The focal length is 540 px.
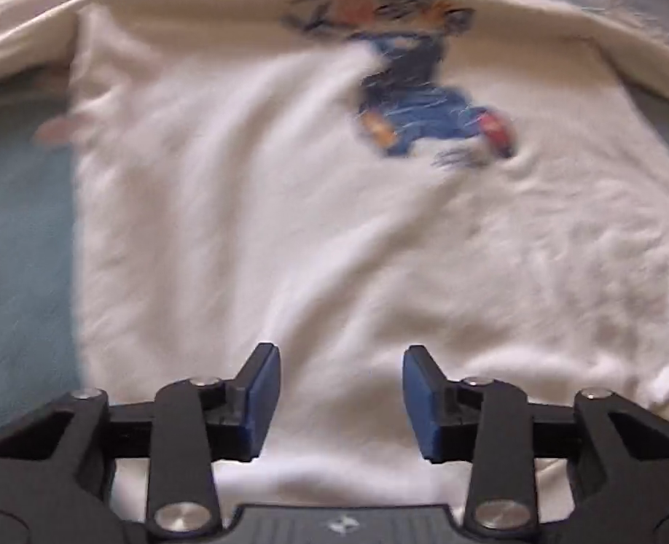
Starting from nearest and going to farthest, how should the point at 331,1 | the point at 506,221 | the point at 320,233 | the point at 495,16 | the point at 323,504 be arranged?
1. the point at 323,504
2. the point at 320,233
3. the point at 506,221
4. the point at 331,1
5. the point at 495,16

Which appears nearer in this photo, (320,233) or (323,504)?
(323,504)

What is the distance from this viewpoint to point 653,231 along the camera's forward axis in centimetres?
30.4

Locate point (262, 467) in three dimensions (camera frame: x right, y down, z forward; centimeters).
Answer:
(-2.4, 6.7, 17.6)

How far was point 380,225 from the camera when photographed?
246mm

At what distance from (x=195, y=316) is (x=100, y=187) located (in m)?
0.07

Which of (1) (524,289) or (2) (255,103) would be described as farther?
(2) (255,103)

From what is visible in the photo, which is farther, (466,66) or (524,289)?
(466,66)

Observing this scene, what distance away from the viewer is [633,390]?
0.758ft

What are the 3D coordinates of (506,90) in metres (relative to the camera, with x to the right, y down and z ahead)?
(0.119, -0.124, 0.348)

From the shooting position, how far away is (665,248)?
0.980 ft

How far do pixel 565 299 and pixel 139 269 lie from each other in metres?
0.20

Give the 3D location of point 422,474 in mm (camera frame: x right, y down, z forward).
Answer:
(32, 75, 189)

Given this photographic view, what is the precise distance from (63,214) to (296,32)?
19.3cm

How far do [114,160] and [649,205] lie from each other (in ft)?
1.07

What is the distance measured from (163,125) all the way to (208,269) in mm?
86

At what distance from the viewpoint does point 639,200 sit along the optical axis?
320 millimetres

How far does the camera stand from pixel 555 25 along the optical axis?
0.39m

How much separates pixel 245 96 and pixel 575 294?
0.20m

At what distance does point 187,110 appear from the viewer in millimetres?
261

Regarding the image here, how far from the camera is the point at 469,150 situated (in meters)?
0.29

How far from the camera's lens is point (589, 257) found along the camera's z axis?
272 mm

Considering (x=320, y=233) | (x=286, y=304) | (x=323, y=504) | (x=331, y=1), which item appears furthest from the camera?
(x=331, y=1)
